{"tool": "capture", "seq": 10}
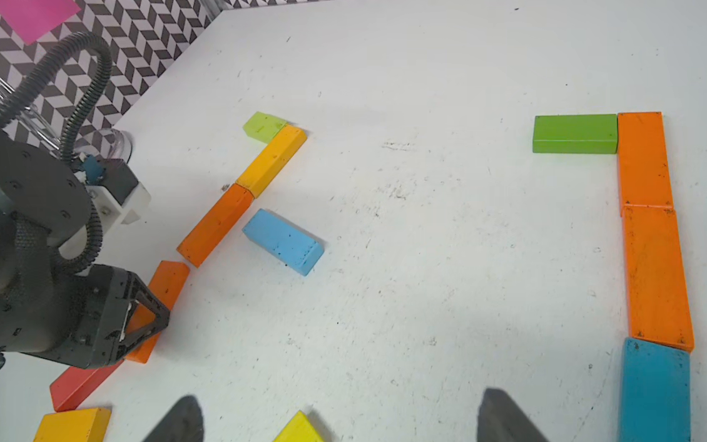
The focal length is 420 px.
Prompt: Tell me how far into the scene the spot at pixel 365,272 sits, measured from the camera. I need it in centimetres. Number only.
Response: 35.0

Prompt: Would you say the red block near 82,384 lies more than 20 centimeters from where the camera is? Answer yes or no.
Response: Yes

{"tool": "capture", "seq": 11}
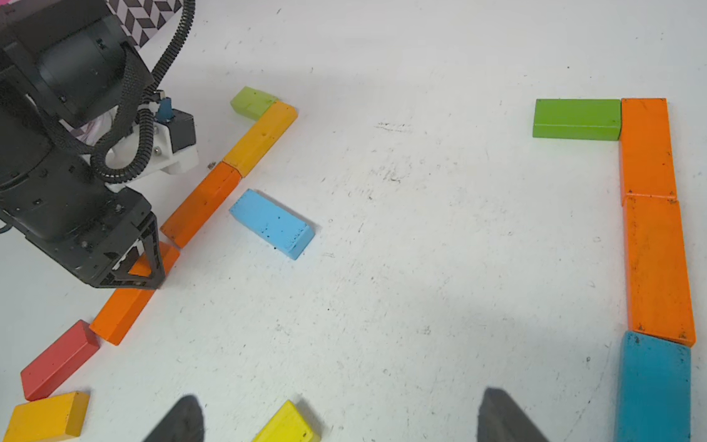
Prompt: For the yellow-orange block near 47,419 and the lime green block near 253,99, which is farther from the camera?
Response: lime green block

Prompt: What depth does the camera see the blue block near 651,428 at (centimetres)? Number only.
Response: 23.4

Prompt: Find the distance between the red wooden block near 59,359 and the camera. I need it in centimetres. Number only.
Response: 33.7

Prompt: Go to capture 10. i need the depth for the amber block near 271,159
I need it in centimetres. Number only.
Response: 44.6

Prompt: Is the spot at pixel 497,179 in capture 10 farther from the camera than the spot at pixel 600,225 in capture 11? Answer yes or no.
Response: Yes

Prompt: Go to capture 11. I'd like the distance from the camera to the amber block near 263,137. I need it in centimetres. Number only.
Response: 42.6

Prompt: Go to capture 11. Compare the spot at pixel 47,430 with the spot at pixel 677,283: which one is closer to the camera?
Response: spot at pixel 677,283

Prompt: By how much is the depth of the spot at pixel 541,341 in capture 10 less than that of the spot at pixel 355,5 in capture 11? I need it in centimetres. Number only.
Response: 24.9

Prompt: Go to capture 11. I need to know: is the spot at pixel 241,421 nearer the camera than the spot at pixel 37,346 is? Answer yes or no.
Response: Yes

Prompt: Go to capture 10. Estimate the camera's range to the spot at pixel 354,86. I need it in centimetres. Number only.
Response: 49.8

